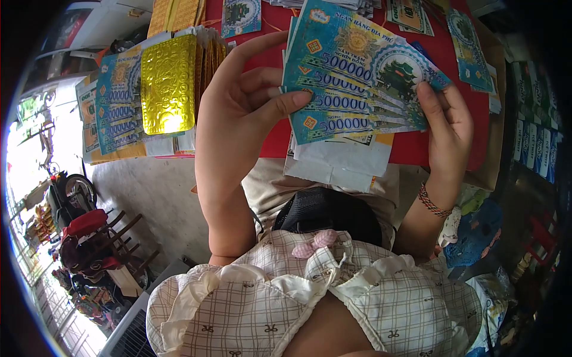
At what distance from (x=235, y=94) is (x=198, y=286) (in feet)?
0.62

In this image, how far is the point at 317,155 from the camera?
224 mm

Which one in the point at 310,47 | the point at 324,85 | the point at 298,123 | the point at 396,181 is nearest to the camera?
the point at 310,47

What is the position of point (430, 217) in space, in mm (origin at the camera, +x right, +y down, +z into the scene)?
(204, 48, 203)

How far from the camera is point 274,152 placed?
0.793ft

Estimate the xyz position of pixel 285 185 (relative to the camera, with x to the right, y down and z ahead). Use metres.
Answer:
(-0.006, 0.003, 0.401)

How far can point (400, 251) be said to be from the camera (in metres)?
0.29

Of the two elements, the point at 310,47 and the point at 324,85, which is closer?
the point at 310,47

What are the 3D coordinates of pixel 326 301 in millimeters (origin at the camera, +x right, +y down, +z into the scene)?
(41, 126, 165)

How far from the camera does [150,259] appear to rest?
1.27 meters

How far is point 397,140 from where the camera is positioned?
20.1 centimetres

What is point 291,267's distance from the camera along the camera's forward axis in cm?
20.5

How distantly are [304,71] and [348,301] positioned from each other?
0.22m

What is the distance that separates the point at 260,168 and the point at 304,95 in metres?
0.27

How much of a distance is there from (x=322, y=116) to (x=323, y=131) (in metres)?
0.01

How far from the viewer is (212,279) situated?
176 millimetres

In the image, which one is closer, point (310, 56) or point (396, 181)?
point (310, 56)

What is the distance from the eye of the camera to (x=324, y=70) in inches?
5.12

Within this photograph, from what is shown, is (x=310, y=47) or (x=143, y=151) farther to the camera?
(x=143, y=151)

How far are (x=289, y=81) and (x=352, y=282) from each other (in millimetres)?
194

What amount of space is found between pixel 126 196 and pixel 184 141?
5.634 feet

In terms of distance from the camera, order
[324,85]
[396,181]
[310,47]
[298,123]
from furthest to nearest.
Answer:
[396,181]
[298,123]
[324,85]
[310,47]

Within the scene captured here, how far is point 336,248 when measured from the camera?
220 mm
